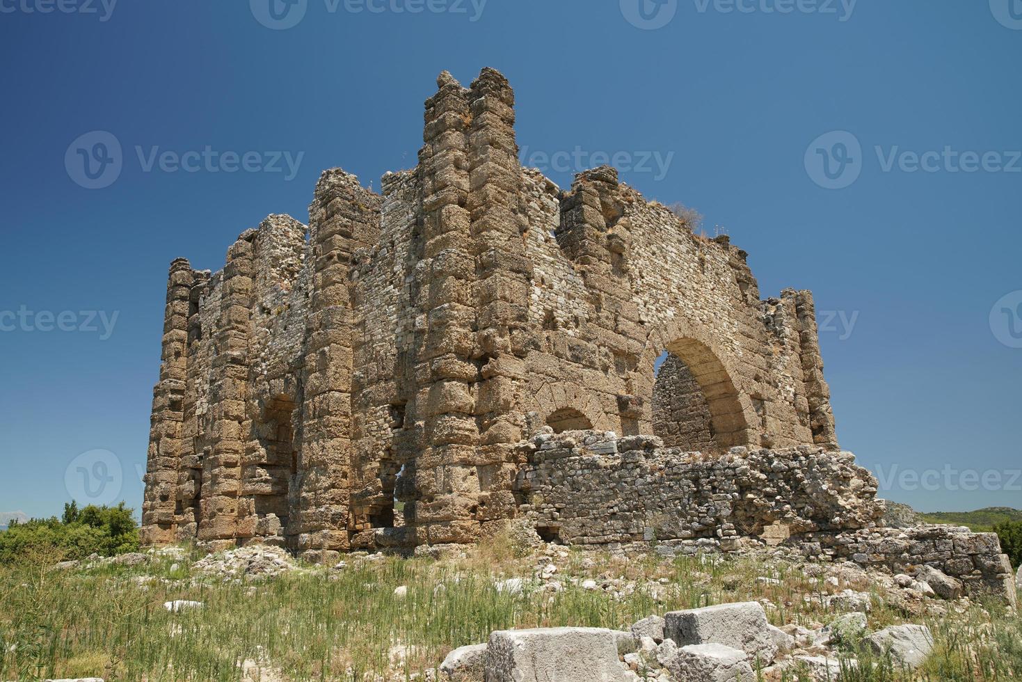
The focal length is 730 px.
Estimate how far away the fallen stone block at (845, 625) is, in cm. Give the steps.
Opposite edges: (829, 632), (867, 621)
Actual size ≈ 27.6 cm
Size in pixels = √((867 - 829)² + (632 - 621)²) = 40 px
Depth = focal length · actual size / size in pixels = 730 · 27.6 / 40 = 503.7 cm
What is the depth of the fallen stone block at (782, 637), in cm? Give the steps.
Opposite edges: (766, 630), (795, 645)
Actual size ≈ 23.6 cm
Size in pixels = √((795 - 766)² + (645 - 630)²) = 33 px
Depth = focal length · actual size / size in pixels = 730 · 23.6 / 33 = 522.1 cm
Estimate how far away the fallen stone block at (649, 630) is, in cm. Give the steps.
Opposite edges: (630, 629), (664, 629)
Actual size ≈ 24.6 cm
Size in pixels = 664 - 630 = 34 px
Depth = focal length · actual size / size in pixels = 730 · 24.6 / 34 = 528.2 cm
